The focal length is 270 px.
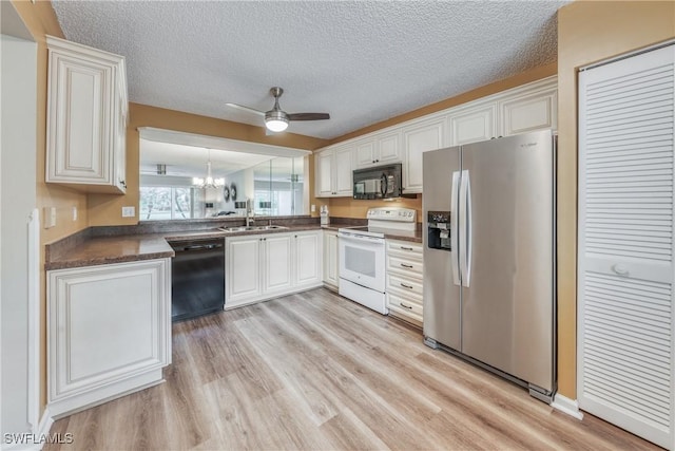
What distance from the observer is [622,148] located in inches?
57.9

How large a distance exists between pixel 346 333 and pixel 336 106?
2544 millimetres

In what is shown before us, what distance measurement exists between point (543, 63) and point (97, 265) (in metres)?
3.71

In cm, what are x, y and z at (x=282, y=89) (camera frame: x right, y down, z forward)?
(-56, -136, 274)

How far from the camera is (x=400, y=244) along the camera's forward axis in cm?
293

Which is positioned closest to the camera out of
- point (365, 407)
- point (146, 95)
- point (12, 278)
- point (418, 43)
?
point (12, 278)

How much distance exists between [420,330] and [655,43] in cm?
251

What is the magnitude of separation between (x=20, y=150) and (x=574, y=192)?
9.75 feet

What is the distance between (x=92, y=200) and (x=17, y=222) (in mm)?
1899

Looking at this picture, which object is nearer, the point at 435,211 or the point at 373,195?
the point at 435,211

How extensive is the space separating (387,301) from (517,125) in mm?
2113

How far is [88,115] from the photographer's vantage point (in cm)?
166

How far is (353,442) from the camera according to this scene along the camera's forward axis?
145 cm

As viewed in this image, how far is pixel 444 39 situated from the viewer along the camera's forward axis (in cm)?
200

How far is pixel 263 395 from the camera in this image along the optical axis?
1807 mm

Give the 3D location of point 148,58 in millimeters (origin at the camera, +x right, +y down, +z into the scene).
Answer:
(-1531, -1348, 2211)

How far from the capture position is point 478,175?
6.64 ft

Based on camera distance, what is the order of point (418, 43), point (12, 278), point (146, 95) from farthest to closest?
point (146, 95)
point (418, 43)
point (12, 278)

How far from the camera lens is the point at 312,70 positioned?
2406mm

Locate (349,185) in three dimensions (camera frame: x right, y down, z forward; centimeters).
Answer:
(18, -59, 401)

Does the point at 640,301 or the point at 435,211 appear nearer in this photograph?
the point at 640,301

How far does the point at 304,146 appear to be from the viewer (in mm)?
4559

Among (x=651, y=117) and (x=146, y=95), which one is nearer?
(x=651, y=117)
